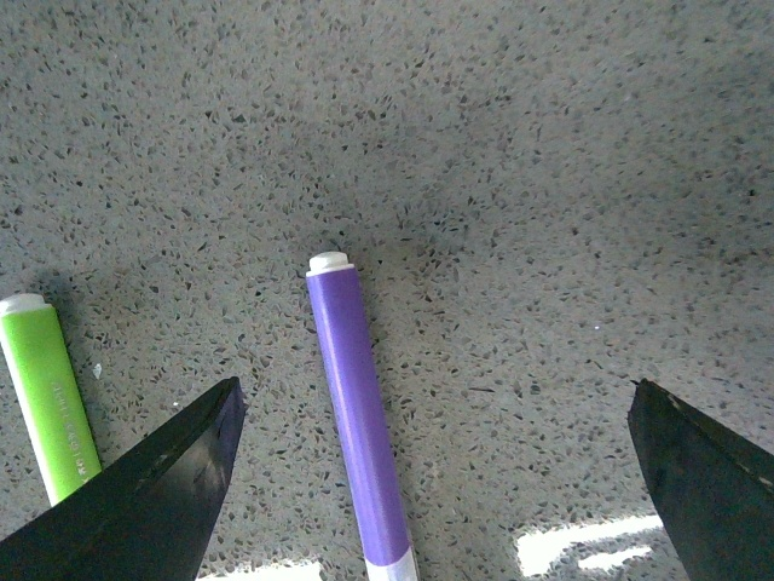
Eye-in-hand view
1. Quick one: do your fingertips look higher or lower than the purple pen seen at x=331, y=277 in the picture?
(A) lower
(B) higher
A
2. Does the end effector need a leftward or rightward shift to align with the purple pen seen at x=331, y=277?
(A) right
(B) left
B
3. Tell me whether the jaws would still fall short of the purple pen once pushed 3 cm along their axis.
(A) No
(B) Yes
B
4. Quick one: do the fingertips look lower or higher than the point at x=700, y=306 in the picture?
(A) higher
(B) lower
B
